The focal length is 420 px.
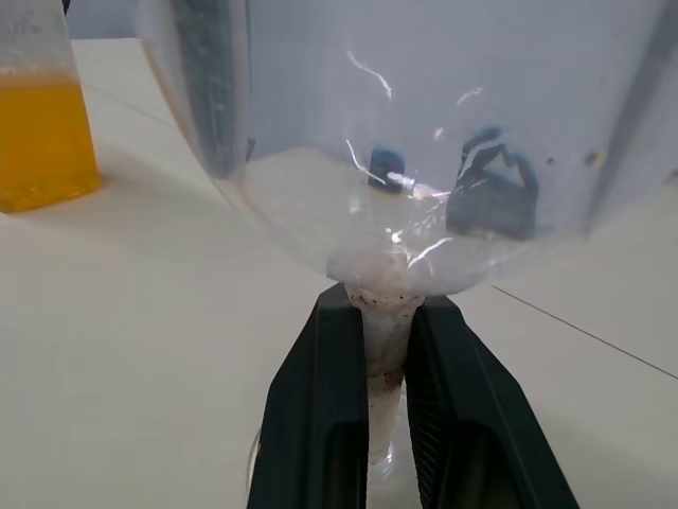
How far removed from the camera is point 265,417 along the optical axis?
6.1cm

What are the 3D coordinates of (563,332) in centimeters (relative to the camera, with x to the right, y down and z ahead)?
(11.4, 3.9, 20.4)

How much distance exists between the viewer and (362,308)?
0.076 metres

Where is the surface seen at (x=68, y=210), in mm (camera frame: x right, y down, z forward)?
(-153, -25, 238)

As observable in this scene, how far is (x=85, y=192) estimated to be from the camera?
254 mm

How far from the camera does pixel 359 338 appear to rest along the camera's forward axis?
0.226ft

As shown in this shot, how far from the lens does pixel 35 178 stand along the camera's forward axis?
0.236m

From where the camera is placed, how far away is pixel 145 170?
278 millimetres

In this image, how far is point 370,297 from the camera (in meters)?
0.075

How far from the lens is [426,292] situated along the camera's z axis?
0.075 metres

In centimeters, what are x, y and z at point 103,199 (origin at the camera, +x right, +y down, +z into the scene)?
(-13.9, -3.2, 24.9)

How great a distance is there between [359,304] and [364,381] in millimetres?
16

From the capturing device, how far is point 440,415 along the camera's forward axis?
62mm

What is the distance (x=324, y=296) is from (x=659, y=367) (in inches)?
7.88

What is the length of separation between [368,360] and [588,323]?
18.5 centimetres
